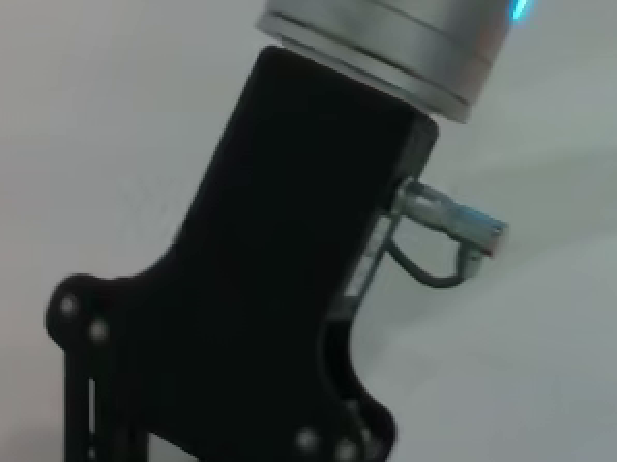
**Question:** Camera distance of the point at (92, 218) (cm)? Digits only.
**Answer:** 50.7

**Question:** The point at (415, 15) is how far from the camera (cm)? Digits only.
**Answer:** 27.5

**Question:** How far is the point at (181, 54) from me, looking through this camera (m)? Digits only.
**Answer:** 0.634

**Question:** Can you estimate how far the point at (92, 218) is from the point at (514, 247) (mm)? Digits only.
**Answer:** 167

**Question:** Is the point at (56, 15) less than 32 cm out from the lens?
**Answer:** no

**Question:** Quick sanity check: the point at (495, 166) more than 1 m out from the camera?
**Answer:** no

